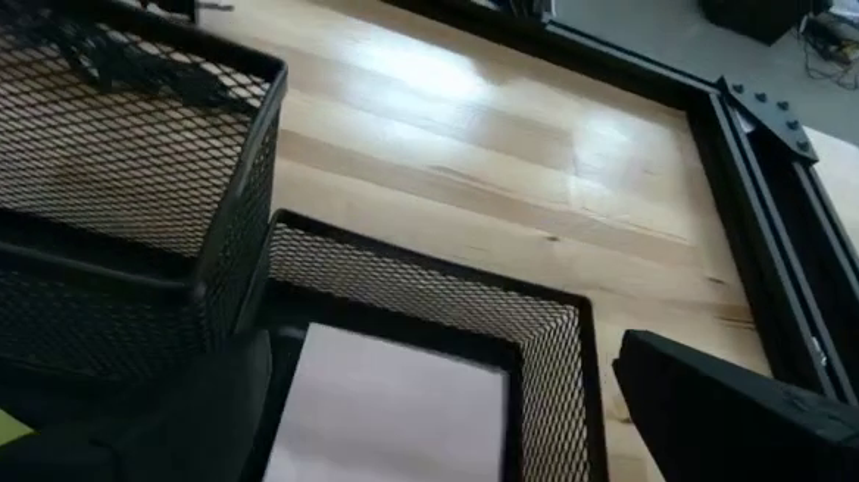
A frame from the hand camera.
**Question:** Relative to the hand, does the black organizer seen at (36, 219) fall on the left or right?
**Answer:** Left.

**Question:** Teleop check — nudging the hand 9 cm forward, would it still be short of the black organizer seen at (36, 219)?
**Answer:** No.

